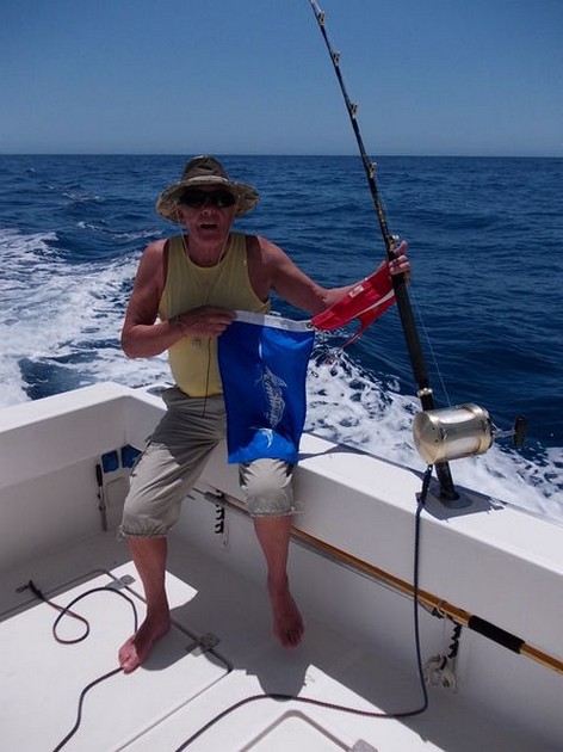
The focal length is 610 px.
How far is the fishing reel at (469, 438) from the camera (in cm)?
166.1
